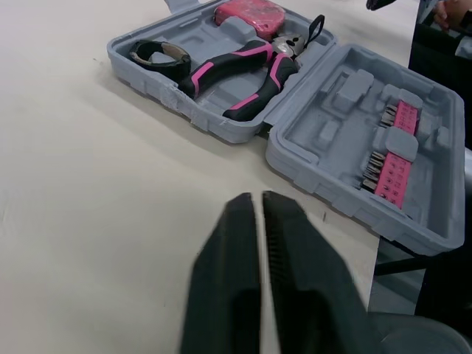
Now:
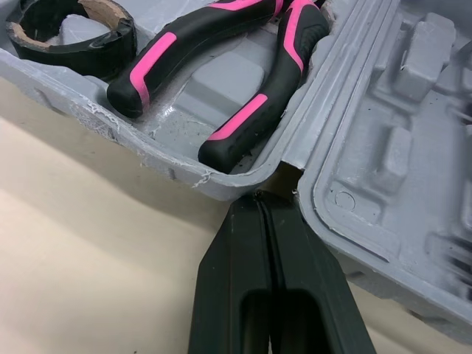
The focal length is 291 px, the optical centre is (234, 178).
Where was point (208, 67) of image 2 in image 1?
[227, 83]
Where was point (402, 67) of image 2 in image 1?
[337, 93]
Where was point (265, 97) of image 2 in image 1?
[257, 95]
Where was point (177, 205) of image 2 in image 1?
[206, 146]
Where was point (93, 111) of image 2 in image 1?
[174, 90]
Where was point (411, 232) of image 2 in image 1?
[331, 167]
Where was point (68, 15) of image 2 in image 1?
[154, 52]
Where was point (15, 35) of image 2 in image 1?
[135, 57]
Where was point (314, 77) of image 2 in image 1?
[285, 90]
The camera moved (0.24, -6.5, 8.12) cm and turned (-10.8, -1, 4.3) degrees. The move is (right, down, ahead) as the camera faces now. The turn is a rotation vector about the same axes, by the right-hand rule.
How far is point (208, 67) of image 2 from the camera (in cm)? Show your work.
In image 1: (227, 83)
Lens distortion: small
With the camera's turn undone = (227, 83) rotated by (10.8, 1, -4.3) degrees = (222, 18)
Disparity in y = 18 - 67 = -49 px
Pixels from centre = 18 - 178 = -160 px
Depth = (focal length · move down - pixels from centre · move ahead) / disparity = (291 · (-6.5) - (-160) · 8.12) / (-49) = (-1891.5 - (-1299.2)) / (-49) = -592.3 / (-49) = 12.1 cm
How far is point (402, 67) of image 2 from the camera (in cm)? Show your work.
In image 1: (337, 93)
Lens distortion: small
With the camera's turn undone = (337, 93) rotated by (10.8, 1, -4.3) degrees = (342, 20)
Disparity in x = 342 - 402 = -60 px
Pixels from centre = 342 - 234 = 108 px
Depth = (focal length · move right - pixels from centre · move ahead) / disparity = (291 · 0.24 - 108 · 8.12) / (-60) = (69.84 - 876.96) / (-60) = -807.12 / (-60) = 13.5 cm
